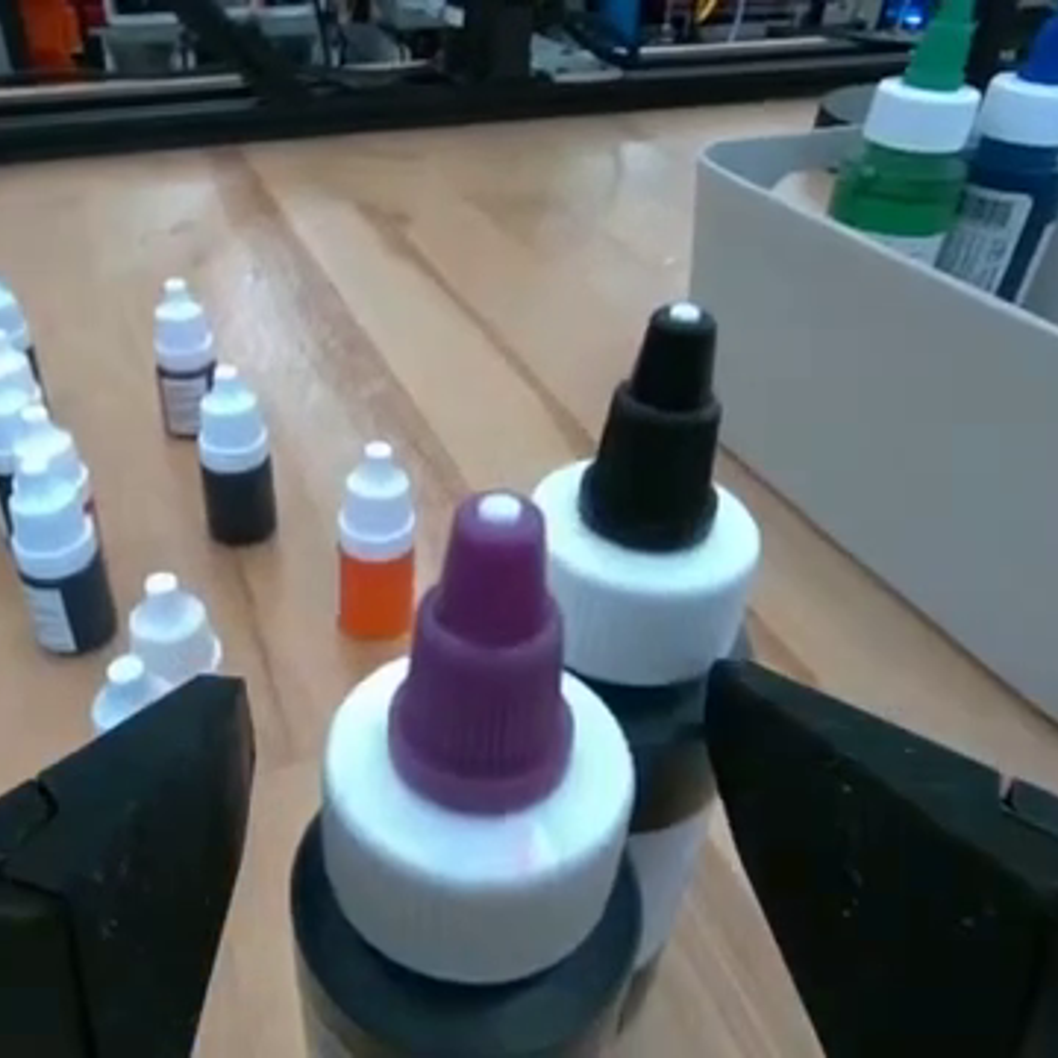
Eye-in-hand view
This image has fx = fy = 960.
If a visual-servo error is the orange-bodied bottle at (377, 489)'s pixel position minus the black-tipped bottle at (653, 533)'s, does the x part of that error point right or left?
=> left
If a portrait-mode effect kept the foreground crisp and blurred the background, which of the black-tipped bottle at (653, 533) or the orange-bodied bottle at (377, 489) would end up sharper?
=> the black-tipped bottle
To bring the orange-bodied bottle at (377, 489) horizontally closer to the black-tipped bottle at (653, 533), is moving it rightward in the image the wrong way?
=> no
